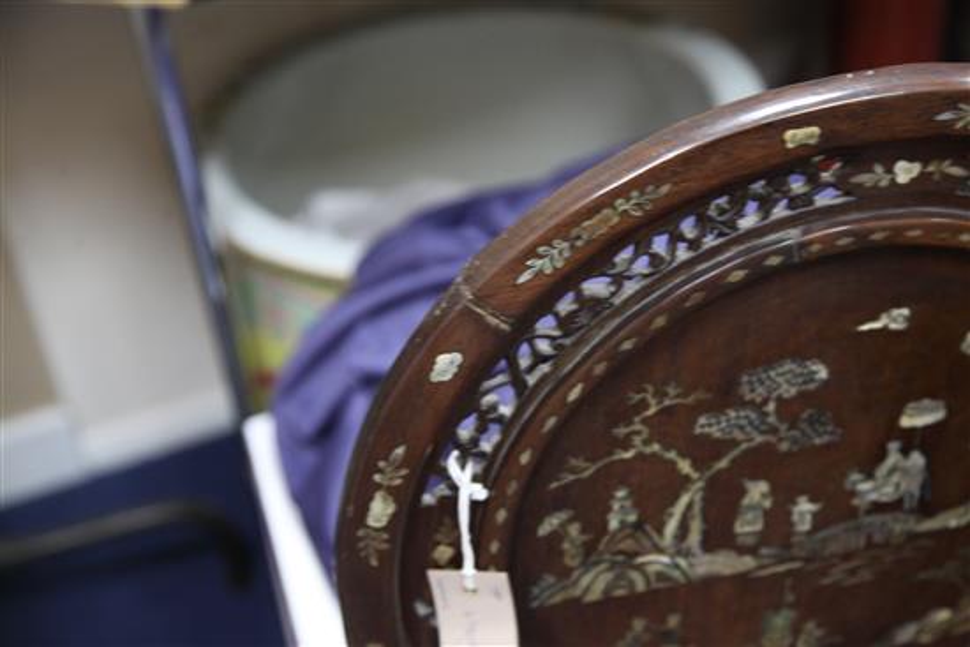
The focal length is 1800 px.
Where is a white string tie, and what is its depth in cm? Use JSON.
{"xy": [464, 512], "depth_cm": 77.8}
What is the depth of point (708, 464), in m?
0.80
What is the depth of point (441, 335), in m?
0.73
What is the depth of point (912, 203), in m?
0.74
